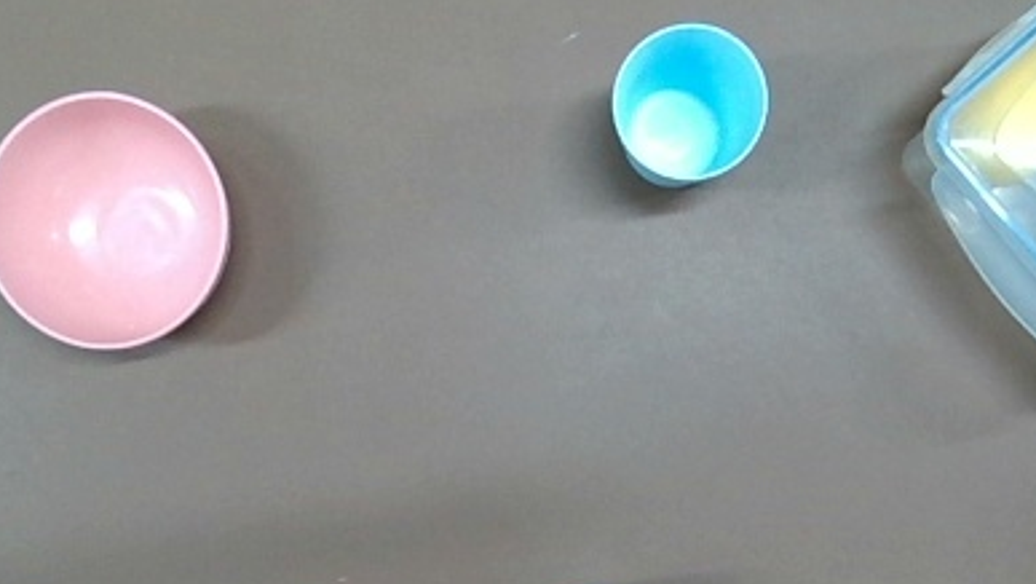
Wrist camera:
Q: To pick up the bright blue cup at (692, 84), how wide is it across?
A: 8.1 centimetres
